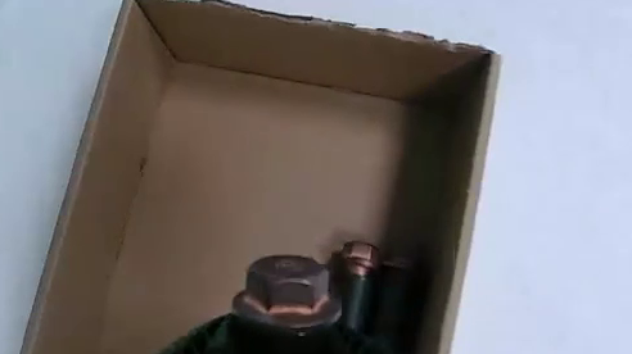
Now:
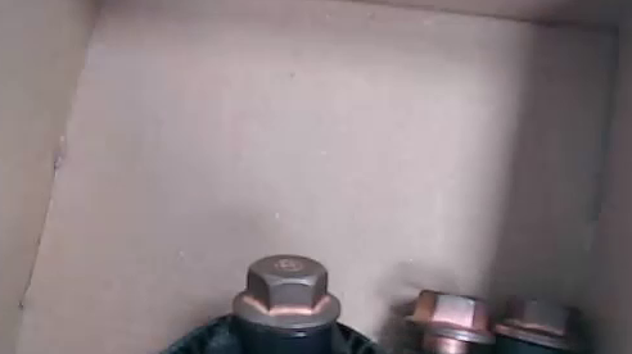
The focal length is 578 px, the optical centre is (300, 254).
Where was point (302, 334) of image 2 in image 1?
moved
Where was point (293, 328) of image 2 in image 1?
moved
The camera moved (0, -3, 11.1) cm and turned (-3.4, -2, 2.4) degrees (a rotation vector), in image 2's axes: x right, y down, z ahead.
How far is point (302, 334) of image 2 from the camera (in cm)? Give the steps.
Same point in image 1: it moved, so can't triangulate
Estimated depth ≈ 11.9 cm
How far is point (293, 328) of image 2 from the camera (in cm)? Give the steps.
Same point in image 1: it moved, so can't triangulate
Estimated depth ≈ 11.8 cm
